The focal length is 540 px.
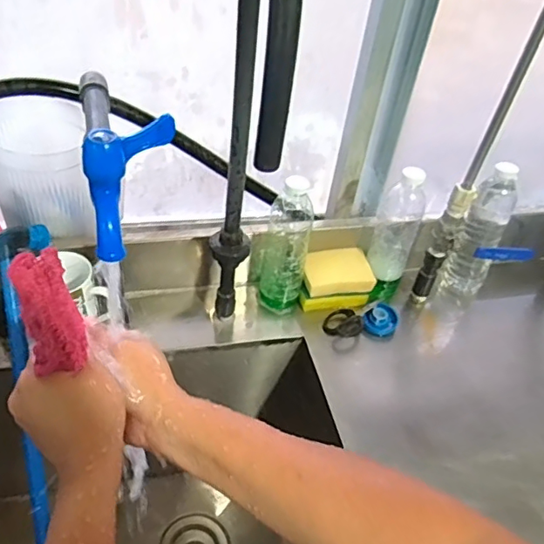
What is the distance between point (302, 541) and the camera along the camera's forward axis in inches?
13.83

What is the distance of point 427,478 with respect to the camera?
651mm

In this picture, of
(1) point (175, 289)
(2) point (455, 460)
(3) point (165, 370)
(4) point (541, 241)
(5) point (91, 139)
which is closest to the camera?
(5) point (91, 139)

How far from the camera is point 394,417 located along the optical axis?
704mm

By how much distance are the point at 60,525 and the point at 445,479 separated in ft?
1.573

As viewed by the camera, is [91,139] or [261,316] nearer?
[91,139]

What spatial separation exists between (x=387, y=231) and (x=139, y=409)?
1.638ft

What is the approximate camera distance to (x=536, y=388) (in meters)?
0.789

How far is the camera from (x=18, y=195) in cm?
68.2

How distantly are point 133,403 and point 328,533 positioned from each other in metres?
0.165

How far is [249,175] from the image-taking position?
0.861 metres

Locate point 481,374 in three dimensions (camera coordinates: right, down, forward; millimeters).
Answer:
(292, 146, 774)

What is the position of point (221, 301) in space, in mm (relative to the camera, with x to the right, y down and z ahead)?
(-74, 43, 767)

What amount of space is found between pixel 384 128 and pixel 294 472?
0.607 m

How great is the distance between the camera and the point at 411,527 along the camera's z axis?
32.6 centimetres

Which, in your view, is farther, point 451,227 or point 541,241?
point 541,241

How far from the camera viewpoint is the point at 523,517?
62.6cm

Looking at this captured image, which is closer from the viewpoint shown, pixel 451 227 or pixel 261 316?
pixel 451 227

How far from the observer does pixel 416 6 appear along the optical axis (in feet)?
2.369

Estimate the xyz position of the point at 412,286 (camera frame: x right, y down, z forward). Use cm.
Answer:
(21.8, 2.5, 86.5)

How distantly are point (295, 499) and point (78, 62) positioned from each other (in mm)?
614

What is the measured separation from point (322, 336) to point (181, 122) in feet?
1.235

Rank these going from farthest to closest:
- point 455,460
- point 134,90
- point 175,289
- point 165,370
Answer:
point 175,289
point 134,90
point 455,460
point 165,370
